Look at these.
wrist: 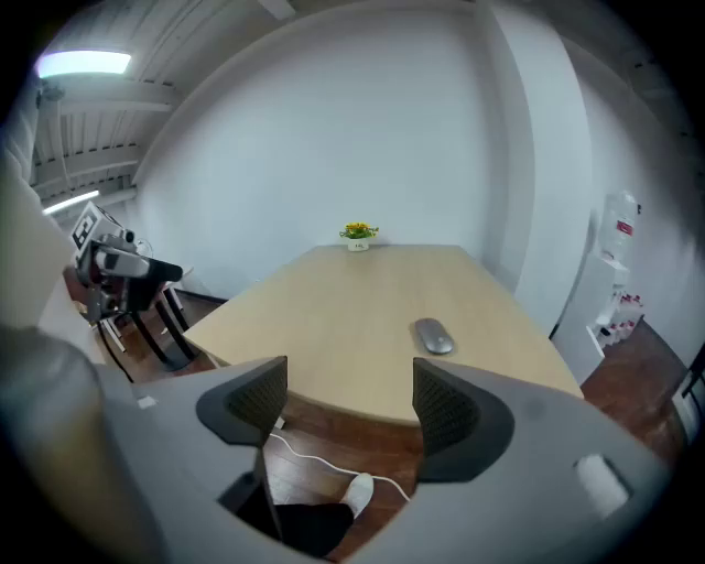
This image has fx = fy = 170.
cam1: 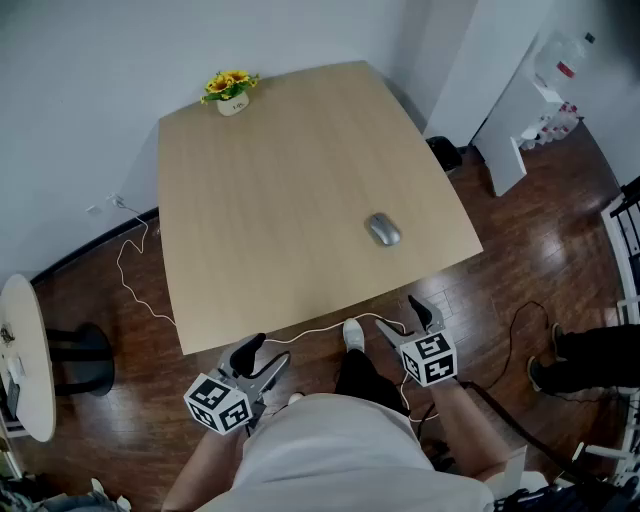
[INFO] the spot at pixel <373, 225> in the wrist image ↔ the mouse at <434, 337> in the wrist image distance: 905 millimeters
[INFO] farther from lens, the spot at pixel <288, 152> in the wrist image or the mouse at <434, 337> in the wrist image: the spot at pixel <288, 152> in the wrist image
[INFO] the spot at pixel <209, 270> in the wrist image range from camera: 1722 millimeters
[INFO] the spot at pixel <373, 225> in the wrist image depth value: 1070 millimeters
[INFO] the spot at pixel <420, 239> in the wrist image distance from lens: 1035 millimeters
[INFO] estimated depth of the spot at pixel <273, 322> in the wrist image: 430 millimeters
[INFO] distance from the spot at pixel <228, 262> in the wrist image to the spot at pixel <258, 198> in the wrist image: 849 millimeters
